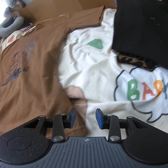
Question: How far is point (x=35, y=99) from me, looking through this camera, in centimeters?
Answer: 23.8 centimeters

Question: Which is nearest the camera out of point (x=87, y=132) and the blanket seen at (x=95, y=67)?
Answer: point (x=87, y=132)

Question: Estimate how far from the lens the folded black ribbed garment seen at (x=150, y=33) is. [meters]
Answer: 0.166 meters

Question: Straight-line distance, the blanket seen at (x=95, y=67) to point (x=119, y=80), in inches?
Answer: 2.6 inches

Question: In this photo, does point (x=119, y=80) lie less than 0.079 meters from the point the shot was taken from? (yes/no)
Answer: no

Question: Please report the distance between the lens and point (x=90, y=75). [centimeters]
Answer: 21.8 centimeters

